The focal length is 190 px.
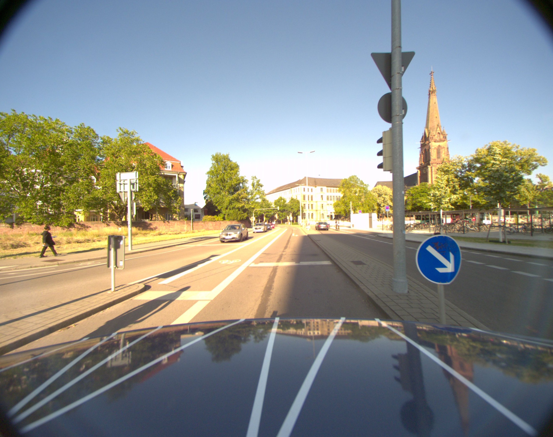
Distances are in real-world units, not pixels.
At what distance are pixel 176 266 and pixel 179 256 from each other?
3095 millimetres

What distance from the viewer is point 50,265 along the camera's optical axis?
29.6ft

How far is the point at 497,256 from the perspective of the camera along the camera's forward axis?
27.7 feet

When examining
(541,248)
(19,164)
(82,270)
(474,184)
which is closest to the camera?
(82,270)

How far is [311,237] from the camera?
17.9 m

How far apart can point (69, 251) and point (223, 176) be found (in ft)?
146

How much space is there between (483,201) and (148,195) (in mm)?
41362

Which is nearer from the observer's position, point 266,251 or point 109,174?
point 266,251

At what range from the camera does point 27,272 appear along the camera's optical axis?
8058mm

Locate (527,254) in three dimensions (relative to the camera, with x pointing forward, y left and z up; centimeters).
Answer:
(860, -1107, -148)

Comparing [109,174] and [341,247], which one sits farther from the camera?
[109,174]

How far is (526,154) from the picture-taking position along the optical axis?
42.4m

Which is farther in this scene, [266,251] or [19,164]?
[19,164]

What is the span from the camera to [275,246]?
1289 cm

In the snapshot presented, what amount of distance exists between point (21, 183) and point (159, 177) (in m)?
19.1

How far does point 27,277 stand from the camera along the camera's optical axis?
24.0 feet

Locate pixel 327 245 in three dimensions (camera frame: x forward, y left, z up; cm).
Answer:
(1185, -304, -150)

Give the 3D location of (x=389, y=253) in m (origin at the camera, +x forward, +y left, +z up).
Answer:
(9.48, -5.44, -1.59)

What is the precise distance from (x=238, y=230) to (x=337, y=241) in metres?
8.50

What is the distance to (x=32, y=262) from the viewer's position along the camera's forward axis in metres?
9.55

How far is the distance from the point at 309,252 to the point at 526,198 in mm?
66002

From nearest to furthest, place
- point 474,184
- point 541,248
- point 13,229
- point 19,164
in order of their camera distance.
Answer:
point 541,248 < point 19,164 < point 13,229 < point 474,184

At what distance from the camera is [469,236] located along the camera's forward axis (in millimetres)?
18883
